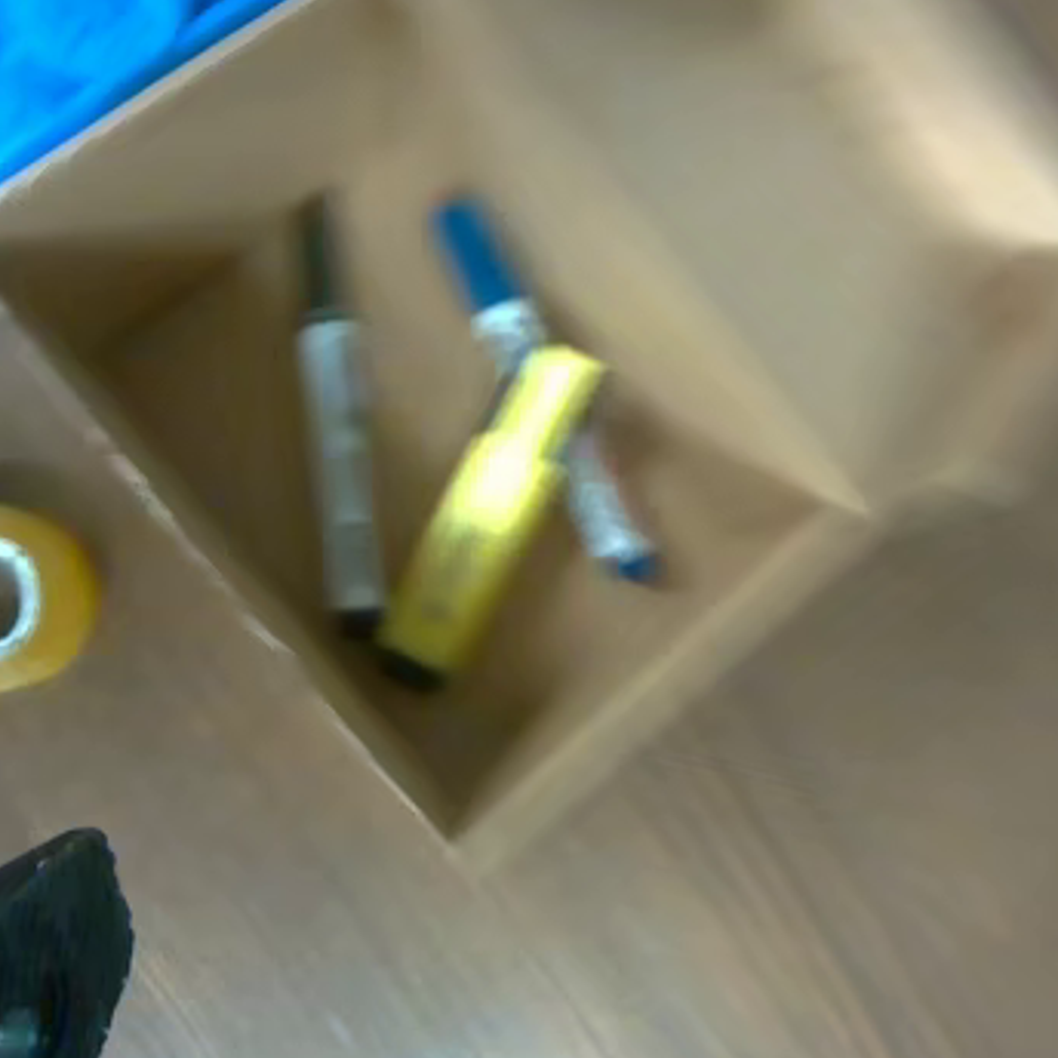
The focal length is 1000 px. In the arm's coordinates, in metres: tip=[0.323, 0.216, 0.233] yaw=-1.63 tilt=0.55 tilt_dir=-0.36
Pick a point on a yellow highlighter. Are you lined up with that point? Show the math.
Yellow highlighter: pixel (505, 484)
Going straight down, the gripper lands at: (481, 688)
Gap right in the picture ≈ 0.005 m
Gap up in the picture ≈ 0.066 m
Picture right, in the arm's axes = (cos(yaw), sin(yaw)) = (cos(-1.63), sin(-1.63)) = (-0.059, -0.998)
Picture up, in the arm's axes = (-sin(yaw), cos(yaw)) = (0.998, -0.059)
Move = gap right × picture right + gap up × picture up = 0.005 × (-0.059, -0.998) + 0.066 × (0.998, -0.059) = (0.066, -0.009) m
Goal = tip + move = (0.323, 0.216) + (0.066, -0.009) = (0.389, 0.207) m
Length of the move = √(0.066² + (-0.009)²) = 0.067 m
Lined up (within 0.02 m)? 0.067 ≥ 0.02, so no
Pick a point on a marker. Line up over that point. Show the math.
Marker: pixel (327, 339)
Going straight down, the gripper lands at: (481, 688)
Gap right in the picture ≈ -0.053 m
Gap up in the picture ≈ 0.115 m
Picture right, in the arm's axes = (cos(yaw), sin(yaw)) = (cos(-1.63), sin(-1.63)) = (-0.059, -0.998)
Picture up, in the arm's axes = (-sin(yaw), cos(yaw)) = (0.998, -0.059)
Move = gap right × picture right + gap up × picture up = -0.053 × (-0.059, -0.998) + 0.115 × (0.998, -0.059) = (0.118, 0.046) m
Goal = tip + move = (0.323, 0.216) + (0.118, 0.046) = (0.441, 0.262) m
Length of the move = √(0.118² + 0.046²) = 0.127 m
Lined up already (within 0.02 m)? 0.127 ≥ 0.02, so no
